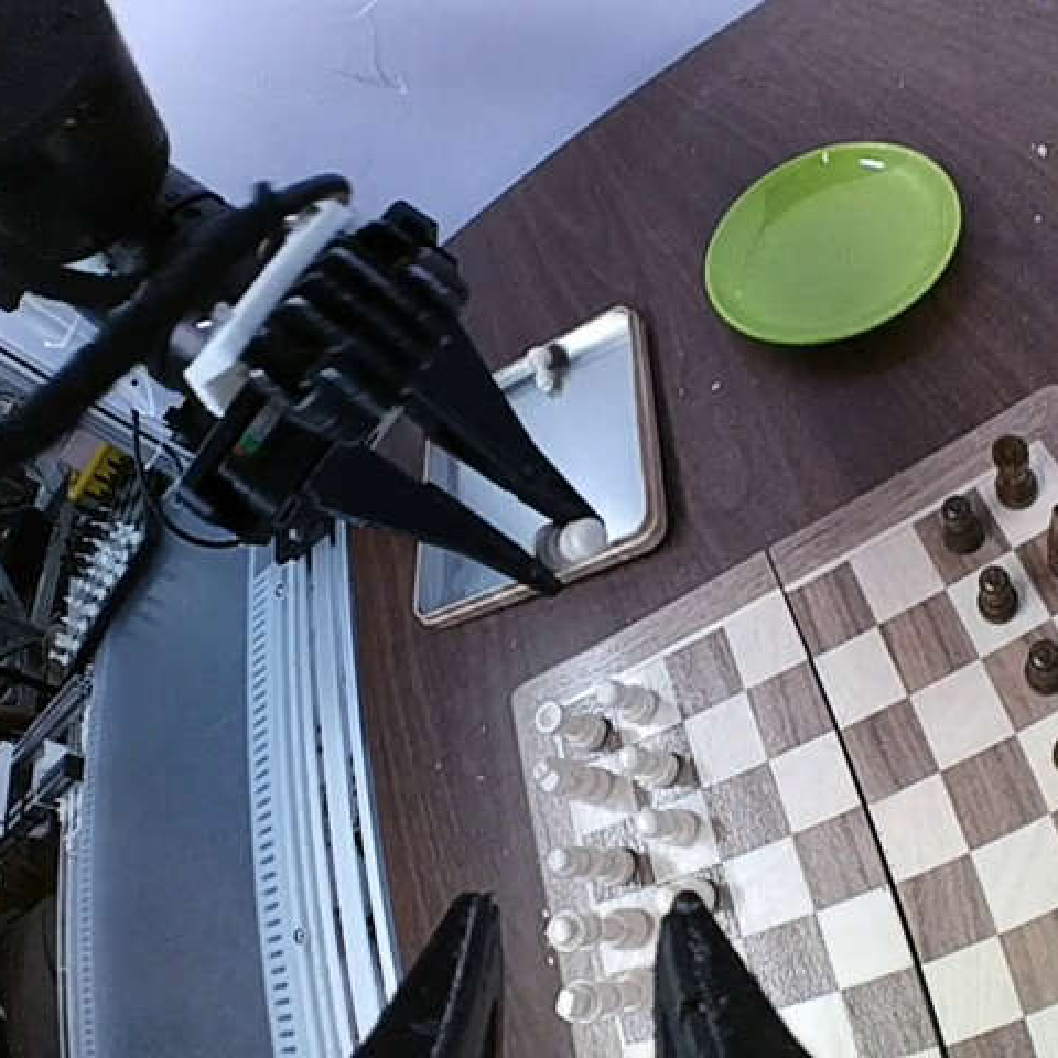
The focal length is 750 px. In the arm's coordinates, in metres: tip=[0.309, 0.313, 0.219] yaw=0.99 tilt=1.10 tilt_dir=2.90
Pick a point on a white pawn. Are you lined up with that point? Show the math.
White pawn: at (580, 728)
Spot straight below the gripper: (870, 923)
Error right in the image ≈ -0.110 m
Error up in the image ≈ 0.094 m
Image right, in the arm's axes = (cos(yaw), sin(yaw)) = (cos(0.99), sin(0.99)) = (0.549, 0.836)
Image up, in the arm's axes = (-sin(yaw), cos(yaw)) = (-0.836, 0.549)
Move = error right × image right + error up × image up = -0.110 × (0.549, 0.836) + 0.094 × (-0.836, 0.549) = (-0.139, -0.040) m
Goal = tip + move = (0.309, 0.313) + (-0.139, -0.040) = (0.170, 0.273) m
Length of the move = √((-0.139)² + (-0.040)²) = 0.145 m
Lined up (within 0.02 m)? 0.145 ≥ 0.02, so no
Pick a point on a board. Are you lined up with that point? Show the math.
Board: at (922, 902)
Spot straight below the gripper: (870, 923)
Error right in the image ≈ 0.019 m
Error up in the image ≈ 0.004 m
Image right, in the arm's axes = (cos(yaw), sin(yaw)) = (cos(0.99), sin(0.99)) = (0.549, 0.836)
Image up, in the arm's axes = (-sin(yaw), cos(yaw)) = (-0.836, 0.549)
Move = error right × image right + error up × image up = 0.019 × (0.549, 0.836) + 0.004 × (-0.836, 0.549) = (0.007, 0.018) m
Goal = tip + move = (0.309, 0.313) + (0.007, 0.018) = (0.316, 0.331) m
Length of the move = √(0.007² + 0.018²) = 0.019 m
Lined up (within 0.02 m)? 0.019 < 0.02, so yes
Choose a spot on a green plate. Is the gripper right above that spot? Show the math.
Green plate: at (829, 247)
Spot straight below the gripper: (870, 923)
Error right in the image ≈ 0.051 m (measured parallel to the ground, though from here the point appears left of the landing spot)
Error up in the image ≈ 0.330 m
Image right, in the arm's axes = (cos(yaw), sin(yaw)) = (cos(0.99), sin(0.99)) = (0.549, 0.836)
Image up, in the arm's axes = (-sin(yaw), cos(yaw)) = (-0.836, 0.549)
Move = error right × image right + error up × image up = 0.051 × (0.549, 0.836) + 0.330 × (-0.836, 0.549) = (-0.248, 0.224) m
Goal = tip + move = (0.309, 0.313) + (-0.248, 0.224) = (0.061, 0.537) m
Length of the move = √((-0.248)² + 0.224²) = 0.334 m
Lined up (within 0.02 m)? 0.334 ≥ 0.02, so no
